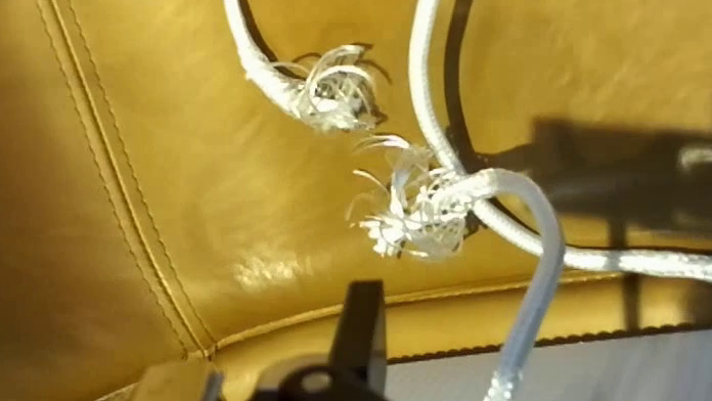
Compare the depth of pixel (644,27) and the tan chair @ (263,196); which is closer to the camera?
pixel (644,27)
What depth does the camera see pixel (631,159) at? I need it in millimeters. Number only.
257
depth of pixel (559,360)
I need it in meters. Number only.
0.258
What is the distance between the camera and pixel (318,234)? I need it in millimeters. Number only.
331
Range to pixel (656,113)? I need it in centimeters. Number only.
25.0
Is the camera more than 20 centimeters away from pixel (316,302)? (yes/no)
Yes.
